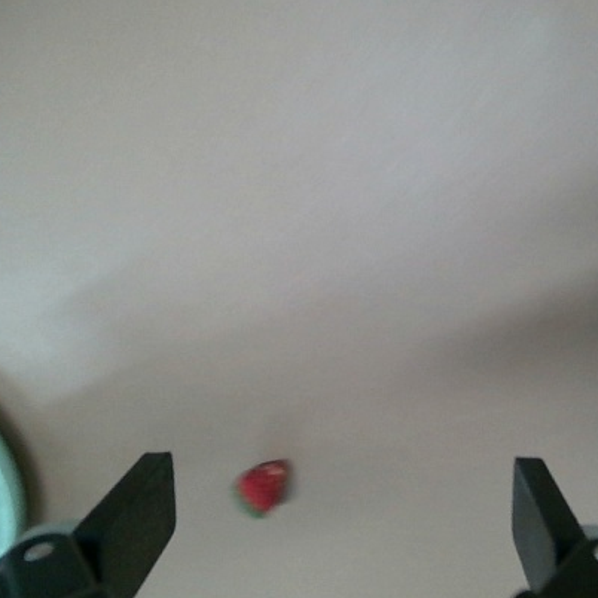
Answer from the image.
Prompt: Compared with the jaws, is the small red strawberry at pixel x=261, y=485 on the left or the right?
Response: left

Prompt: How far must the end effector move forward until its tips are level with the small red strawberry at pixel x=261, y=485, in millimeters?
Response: roughly 186 mm

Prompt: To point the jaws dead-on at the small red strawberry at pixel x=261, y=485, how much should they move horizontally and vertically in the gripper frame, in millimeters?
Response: left 66 mm and down 105 mm

